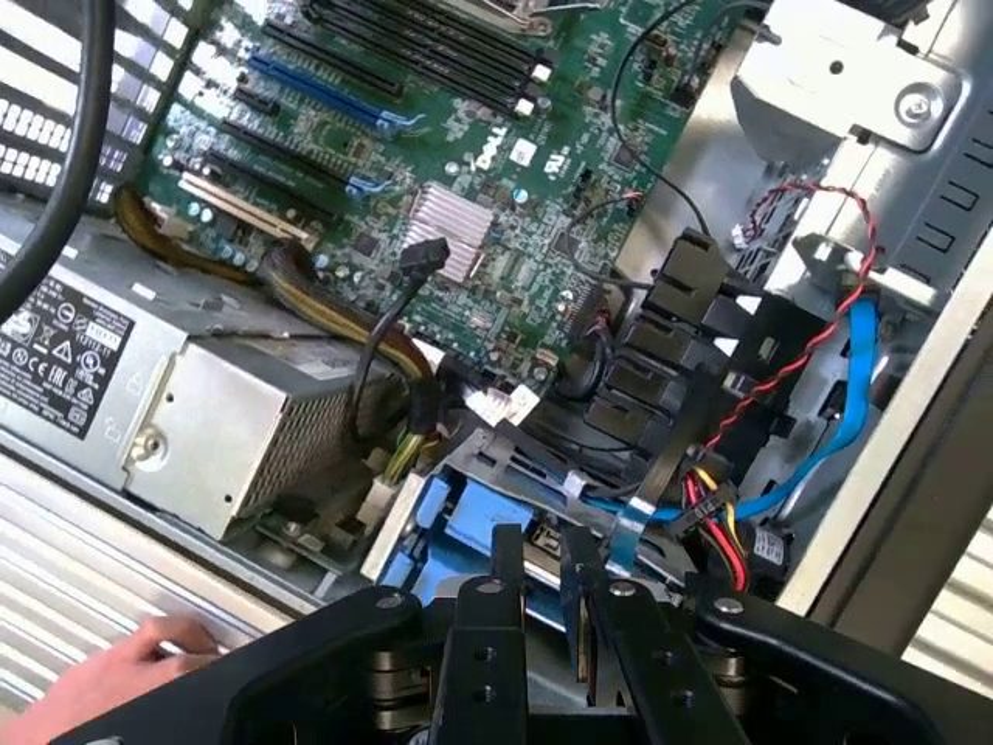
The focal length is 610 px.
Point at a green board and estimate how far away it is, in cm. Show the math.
Pixel: (505, 318)
Opposite edges: (206, 31), (606, 197)
Size in pixels = √((606 − 206)² + (197 − 31)²) = 433 px
Physical size ≈ 26.4 cm
Distance = focal length × physical size / size in pixels = 610 × 26.4 / 433 = 37.2 cm
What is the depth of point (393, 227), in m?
0.364
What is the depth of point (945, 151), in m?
0.254
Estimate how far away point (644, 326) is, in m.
0.278
